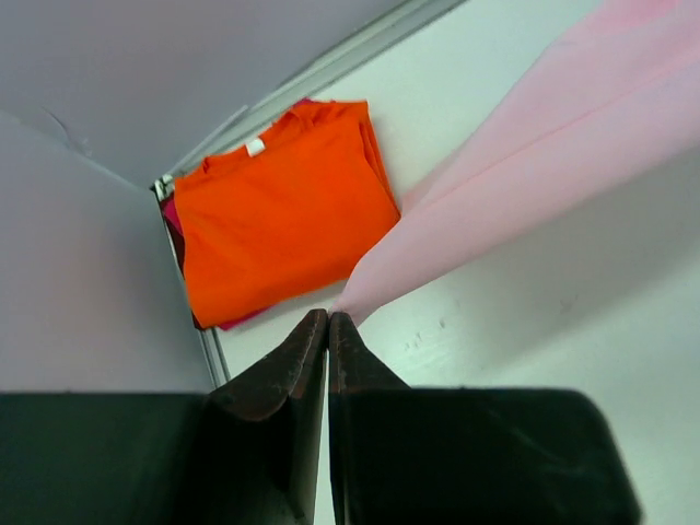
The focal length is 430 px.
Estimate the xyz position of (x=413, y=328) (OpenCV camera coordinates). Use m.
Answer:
(0.079, 0.068, 0.494)

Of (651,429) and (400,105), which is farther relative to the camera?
(400,105)

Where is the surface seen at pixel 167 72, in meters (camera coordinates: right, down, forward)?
(-0.228, -0.253, 0.545)

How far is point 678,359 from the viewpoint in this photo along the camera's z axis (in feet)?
1.315

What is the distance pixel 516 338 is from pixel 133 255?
51.1 cm

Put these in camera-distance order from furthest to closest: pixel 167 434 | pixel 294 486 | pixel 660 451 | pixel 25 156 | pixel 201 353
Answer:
pixel 201 353 → pixel 25 156 → pixel 660 451 → pixel 294 486 → pixel 167 434

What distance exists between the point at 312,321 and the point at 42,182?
1.752 feet

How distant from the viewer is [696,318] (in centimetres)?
40.3

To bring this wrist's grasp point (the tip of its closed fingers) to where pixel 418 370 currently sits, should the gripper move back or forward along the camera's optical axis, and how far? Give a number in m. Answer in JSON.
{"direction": "forward", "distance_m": 0.333}

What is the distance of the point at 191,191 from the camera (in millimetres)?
548

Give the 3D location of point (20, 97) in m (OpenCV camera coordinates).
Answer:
(-0.380, -0.200, 0.493)

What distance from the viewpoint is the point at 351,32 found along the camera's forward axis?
1.995ft

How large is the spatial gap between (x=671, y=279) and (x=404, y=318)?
0.886 ft

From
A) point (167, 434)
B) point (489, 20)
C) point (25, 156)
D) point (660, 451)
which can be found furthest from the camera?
point (489, 20)

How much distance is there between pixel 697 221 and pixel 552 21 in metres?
0.291

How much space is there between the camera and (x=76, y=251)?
50.6cm

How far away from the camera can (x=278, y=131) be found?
0.525 meters

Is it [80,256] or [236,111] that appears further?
[236,111]

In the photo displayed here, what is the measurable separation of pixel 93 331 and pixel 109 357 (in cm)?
3.3

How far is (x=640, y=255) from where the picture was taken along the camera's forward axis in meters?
0.429

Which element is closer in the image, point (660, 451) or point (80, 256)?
point (660, 451)

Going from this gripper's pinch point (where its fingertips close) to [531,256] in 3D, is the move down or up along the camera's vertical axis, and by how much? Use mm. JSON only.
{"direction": "up", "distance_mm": 31}

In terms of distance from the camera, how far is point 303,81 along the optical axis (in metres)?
0.630

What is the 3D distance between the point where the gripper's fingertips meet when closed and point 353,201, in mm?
338

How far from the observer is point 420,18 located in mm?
582

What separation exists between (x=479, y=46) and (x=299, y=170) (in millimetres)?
286

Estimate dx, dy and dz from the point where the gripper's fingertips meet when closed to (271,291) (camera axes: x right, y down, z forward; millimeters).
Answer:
(-79, 8, 342)
